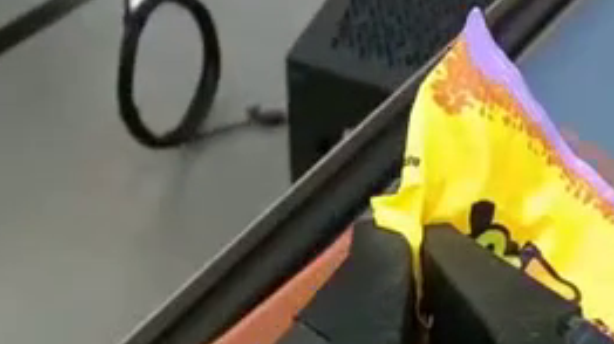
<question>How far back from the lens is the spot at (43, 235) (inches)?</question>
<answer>52.5</answer>
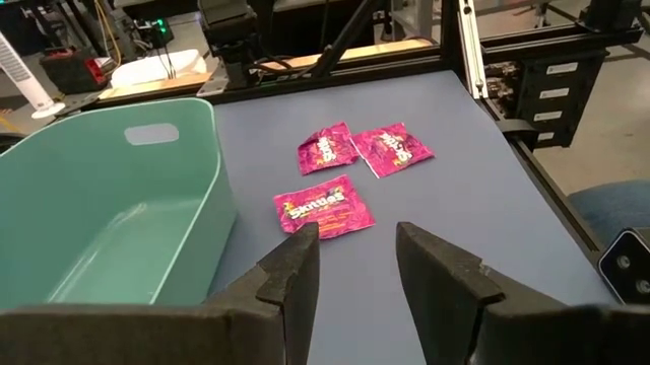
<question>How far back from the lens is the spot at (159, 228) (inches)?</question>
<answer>13.8</answer>
